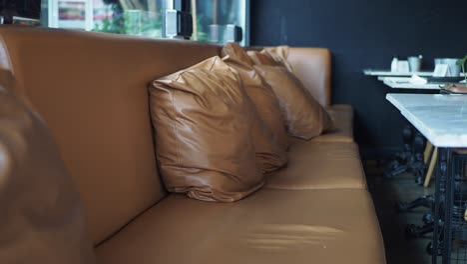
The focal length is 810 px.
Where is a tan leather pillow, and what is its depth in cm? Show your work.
Location: (205, 133)
Opposite edges: (189, 68), (223, 201)
Size in pixels = sqrt((223 - 189)^2 + (201 - 68)^2) = 137 px
Physical size: about 45.2 cm
Distance from the camera = focal length * physical size / size in pixels = 810 * 45.2 / 137 = 267.2 cm
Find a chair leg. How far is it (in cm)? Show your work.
Location: (431, 167)
Opposite edges: (425, 187), (436, 147)
Size in pixels = sqrt((436 - 425)^2 + (187 - 147)^2) = 41 px
Physical size: about 22.3 cm
Distance from the camera = focal length * physical size / size in pixels = 810 * 22.3 / 41 = 440.6 cm
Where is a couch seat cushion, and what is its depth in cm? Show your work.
Location: (319, 167)
Opposite edges: (266, 175), (360, 163)
Size in pixels = sqrt((360 - 266)^2 + (175 - 163)^2) = 95 px
Physical size: about 36.8 cm
Distance from the camera = focal length * physical size / size in pixels = 810 * 36.8 / 95 = 313.8 cm
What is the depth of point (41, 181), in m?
1.930
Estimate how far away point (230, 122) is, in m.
2.697
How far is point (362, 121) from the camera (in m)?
5.221
